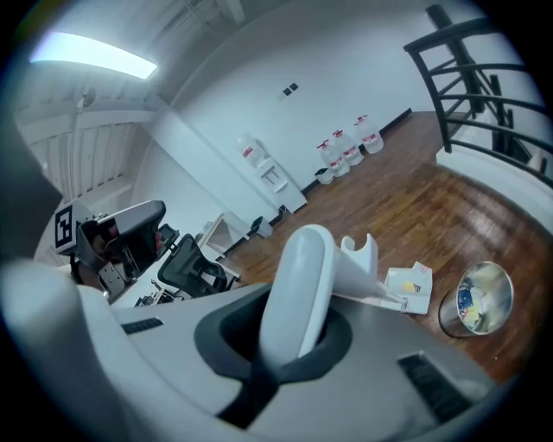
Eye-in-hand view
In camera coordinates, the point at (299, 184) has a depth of 79.9 inches.
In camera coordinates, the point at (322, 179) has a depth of 71.4 inches.
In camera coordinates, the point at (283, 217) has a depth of 83.0 inches.
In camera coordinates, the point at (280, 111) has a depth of 59.0 inches.
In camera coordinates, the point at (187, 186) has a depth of 79.5 inches.
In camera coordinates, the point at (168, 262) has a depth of 33.5 inches.
